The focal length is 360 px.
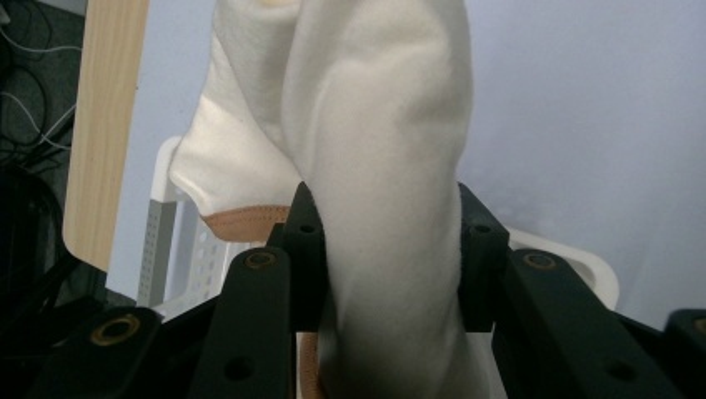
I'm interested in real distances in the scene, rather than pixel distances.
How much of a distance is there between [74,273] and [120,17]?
1.255 m

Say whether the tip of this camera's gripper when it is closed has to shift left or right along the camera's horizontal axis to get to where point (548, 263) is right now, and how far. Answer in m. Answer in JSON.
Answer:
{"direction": "right", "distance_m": 0.030}

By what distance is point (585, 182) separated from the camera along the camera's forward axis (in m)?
0.226

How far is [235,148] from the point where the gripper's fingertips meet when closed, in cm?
7.0

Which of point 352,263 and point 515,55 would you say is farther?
point 515,55

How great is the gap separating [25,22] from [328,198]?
1624 millimetres

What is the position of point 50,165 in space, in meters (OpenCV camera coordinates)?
(-1.034, -0.118, 1.224)

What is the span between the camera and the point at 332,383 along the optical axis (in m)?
0.081

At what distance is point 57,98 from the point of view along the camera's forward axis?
118.1 centimetres

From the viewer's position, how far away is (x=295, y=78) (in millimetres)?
88

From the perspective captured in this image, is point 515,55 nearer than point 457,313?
No

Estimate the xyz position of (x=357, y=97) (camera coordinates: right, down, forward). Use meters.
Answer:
(0.001, -0.022, 0.078)

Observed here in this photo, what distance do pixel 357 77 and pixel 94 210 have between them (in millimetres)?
407

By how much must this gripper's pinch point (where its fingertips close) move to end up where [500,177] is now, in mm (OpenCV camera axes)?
(88, -17, 128)

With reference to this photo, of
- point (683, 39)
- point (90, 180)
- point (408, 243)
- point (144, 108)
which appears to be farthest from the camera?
point (90, 180)

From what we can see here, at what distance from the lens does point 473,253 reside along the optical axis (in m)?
0.079

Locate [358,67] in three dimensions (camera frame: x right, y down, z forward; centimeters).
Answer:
(0.1, -2.9, 7.9)

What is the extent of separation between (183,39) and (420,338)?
0.313m

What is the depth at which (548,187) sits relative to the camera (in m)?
0.232

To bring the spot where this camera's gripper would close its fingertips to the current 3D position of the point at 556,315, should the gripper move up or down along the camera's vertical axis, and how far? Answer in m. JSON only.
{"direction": "down", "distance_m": 0.017}

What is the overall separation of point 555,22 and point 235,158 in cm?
20.9

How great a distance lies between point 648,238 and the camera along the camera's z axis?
220mm

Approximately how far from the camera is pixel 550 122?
0.227m

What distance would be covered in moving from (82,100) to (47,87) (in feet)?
3.761

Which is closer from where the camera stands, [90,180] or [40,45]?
[90,180]

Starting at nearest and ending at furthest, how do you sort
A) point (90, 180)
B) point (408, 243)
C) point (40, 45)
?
point (408, 243) → point (90, 180) → point (40, 45)

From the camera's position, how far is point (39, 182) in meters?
1.219
